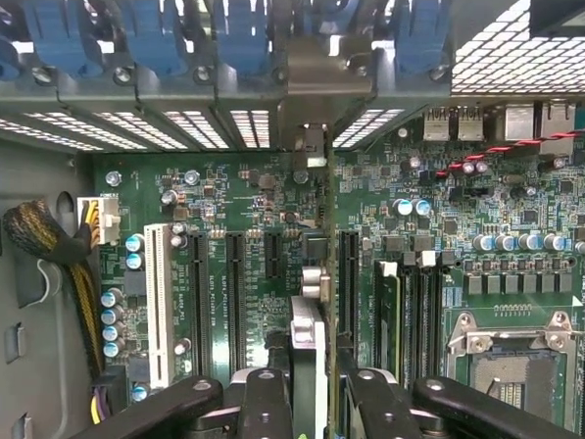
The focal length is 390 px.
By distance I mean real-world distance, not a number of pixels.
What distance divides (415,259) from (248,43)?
0.503ft

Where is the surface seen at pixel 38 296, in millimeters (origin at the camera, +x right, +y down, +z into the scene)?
(-109, 33, 162)

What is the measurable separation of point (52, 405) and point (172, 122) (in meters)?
0.144

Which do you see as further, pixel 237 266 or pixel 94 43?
pixel 237 266

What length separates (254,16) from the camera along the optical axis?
86mm

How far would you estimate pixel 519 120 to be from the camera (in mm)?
186

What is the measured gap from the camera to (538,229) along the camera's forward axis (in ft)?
0.714

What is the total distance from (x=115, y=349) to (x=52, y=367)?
0.108ft

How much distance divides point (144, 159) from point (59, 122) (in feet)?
0.264

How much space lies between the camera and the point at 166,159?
0.206 meters

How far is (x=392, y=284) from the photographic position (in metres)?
0.194

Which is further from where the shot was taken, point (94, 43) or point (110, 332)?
point (110, 332)

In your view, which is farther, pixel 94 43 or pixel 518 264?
pixel 518 264

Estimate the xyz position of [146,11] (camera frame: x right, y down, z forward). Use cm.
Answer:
(-3.1, -4.5, 8.2)

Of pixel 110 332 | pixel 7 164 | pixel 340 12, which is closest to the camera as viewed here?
pixel 340 12

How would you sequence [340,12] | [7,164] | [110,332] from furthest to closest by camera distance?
[110,332] > [7,164] > [340,12]

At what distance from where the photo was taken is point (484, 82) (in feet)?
0.517

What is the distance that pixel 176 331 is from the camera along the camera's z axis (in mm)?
209

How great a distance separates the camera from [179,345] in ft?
0.658

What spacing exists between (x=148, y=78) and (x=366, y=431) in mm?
98

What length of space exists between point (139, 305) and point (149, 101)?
139 mm

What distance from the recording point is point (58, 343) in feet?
0.589

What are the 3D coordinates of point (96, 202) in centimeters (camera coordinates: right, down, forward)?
(-9.4, -0.8, 18.4)
